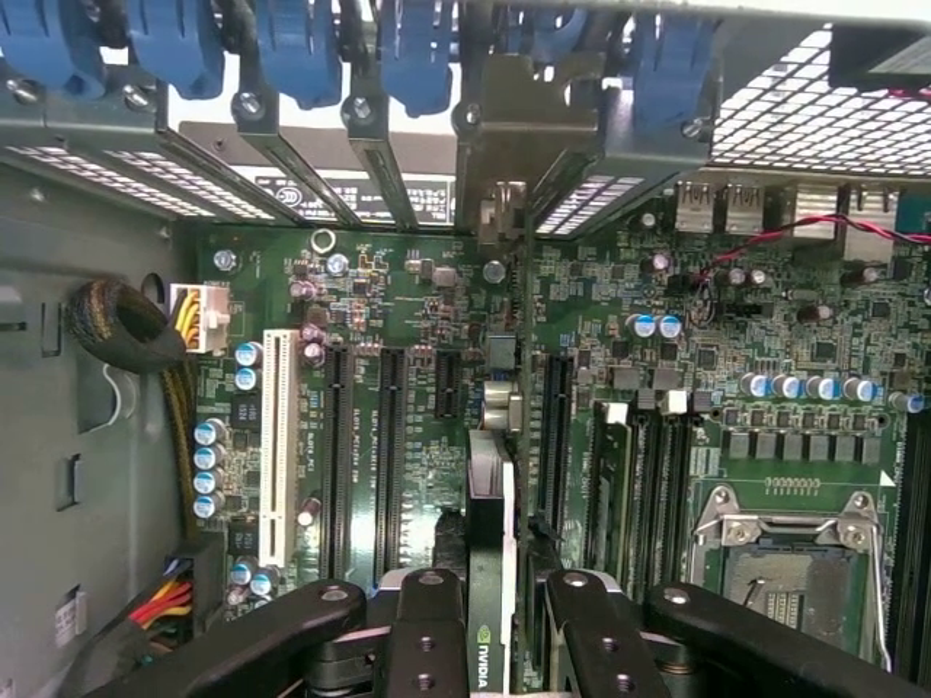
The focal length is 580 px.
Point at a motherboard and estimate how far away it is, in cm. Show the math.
Position in the image: (706, 435)
Edges: (198, 399), (903, 448)
Size in the image = sqrt((903 - 198)^2 + (448 - 399)^2) = 707 px
Real size ≈ 27.3 cm
Depth = focal length * real size / size in the image = 580 * 27.3 / 707 = 22.4 cm
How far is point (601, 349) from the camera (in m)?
0.217
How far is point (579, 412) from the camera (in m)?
0.218
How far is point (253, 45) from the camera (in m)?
0.099
